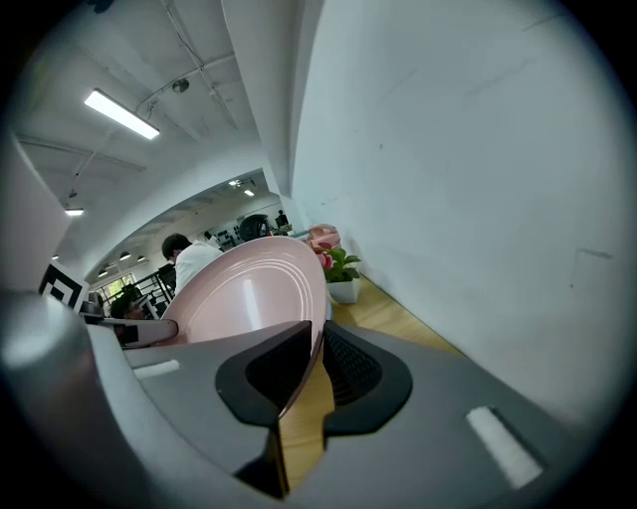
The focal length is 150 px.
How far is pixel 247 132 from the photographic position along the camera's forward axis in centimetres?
242.1

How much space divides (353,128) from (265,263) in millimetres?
266

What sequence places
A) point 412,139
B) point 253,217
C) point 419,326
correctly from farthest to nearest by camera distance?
point 253,217 > point 419,326 > point 412,139

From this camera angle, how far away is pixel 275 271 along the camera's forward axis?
170 mm

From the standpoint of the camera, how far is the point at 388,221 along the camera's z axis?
23.8 cm

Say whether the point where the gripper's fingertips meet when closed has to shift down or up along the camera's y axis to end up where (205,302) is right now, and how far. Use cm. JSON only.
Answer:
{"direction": "down", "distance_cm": 2.9}

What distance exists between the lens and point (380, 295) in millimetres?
325

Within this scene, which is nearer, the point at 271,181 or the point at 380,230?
the point at 380,230

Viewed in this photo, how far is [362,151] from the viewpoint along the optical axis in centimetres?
22.7

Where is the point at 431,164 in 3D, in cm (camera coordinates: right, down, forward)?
(11.7, -8.6, 12.2)

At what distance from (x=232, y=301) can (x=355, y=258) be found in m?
0.24

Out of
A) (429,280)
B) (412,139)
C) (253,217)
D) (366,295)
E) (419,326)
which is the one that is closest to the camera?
(412,139)

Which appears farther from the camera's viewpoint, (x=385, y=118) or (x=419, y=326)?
(x=419, y=326)

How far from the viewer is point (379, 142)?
7.09 inches

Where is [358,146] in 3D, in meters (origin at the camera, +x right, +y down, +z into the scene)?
(0.071, -0.178, 0.232)

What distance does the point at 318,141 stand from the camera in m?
0.39

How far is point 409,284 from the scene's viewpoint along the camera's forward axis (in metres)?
0.23

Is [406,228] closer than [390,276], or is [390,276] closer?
[406,228]

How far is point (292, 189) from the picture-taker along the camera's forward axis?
71.84 inches

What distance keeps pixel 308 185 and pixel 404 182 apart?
2.260 ft

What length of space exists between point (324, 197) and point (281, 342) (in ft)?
1.81

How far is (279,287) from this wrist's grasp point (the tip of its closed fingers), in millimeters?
63

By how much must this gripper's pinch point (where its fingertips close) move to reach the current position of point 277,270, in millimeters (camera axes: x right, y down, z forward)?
(-42, -25, 63)

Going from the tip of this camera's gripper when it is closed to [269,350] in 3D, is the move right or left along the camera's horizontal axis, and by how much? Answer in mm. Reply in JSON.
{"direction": "left", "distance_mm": 18}

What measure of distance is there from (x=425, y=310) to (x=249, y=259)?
28.7 cm

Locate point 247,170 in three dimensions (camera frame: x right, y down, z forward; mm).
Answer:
(-1395, -1496, 2572)

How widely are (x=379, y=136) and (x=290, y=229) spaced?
6.099 ft
